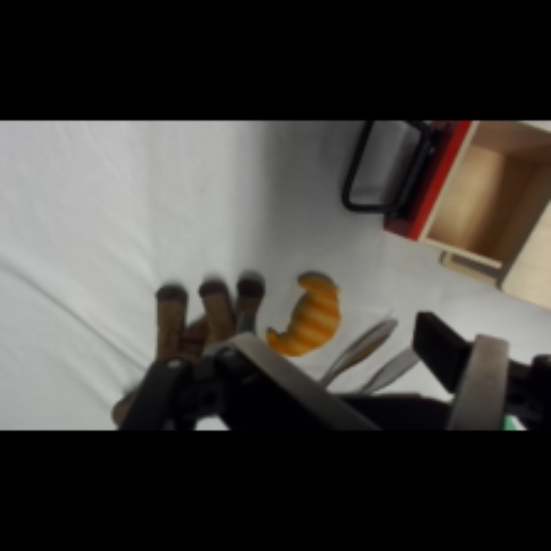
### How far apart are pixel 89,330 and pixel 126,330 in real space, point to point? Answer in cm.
The distance is about 4.6 centimeters.

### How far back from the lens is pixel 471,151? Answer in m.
0.321 meters or so.

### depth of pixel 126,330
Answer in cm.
The camera is 37.6 centimeters from pixel 126,330.

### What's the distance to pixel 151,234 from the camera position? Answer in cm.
It's 34.4 centimeters away.

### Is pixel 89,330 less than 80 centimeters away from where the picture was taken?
Yes

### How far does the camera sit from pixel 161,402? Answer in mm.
Depth: 84 millimeters.

